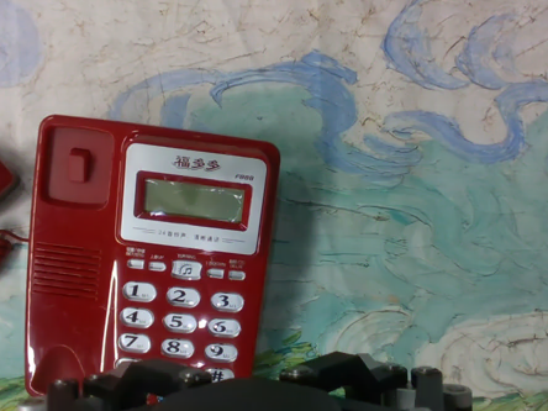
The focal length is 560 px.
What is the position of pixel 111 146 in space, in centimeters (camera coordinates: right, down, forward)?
(-10.6, -3.9, 36.2)

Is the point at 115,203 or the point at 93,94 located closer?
the point at 115,203

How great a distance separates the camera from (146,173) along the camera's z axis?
0.352 m

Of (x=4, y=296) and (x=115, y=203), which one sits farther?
(x=4, y=296)

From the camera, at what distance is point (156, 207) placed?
0.359m

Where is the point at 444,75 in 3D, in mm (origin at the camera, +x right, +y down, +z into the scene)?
(128, -97, 423)

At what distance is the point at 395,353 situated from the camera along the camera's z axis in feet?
1.384

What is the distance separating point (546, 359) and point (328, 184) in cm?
20.9

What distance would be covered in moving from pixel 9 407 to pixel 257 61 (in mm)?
315

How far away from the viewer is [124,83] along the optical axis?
1.347 ft

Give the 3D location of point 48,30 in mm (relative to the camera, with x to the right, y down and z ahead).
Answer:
(-166, -129, 407)

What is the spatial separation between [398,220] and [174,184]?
172 millimetres

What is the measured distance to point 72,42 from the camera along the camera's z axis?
1.339 feet

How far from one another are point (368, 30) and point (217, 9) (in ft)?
0.372

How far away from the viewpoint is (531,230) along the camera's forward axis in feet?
1.399

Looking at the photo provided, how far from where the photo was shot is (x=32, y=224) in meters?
0.367

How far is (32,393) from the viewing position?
384 mm

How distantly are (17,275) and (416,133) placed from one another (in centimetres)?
31.4

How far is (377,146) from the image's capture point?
420mm

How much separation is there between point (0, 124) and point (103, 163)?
0.102 m

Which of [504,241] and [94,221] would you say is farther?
[504,241]
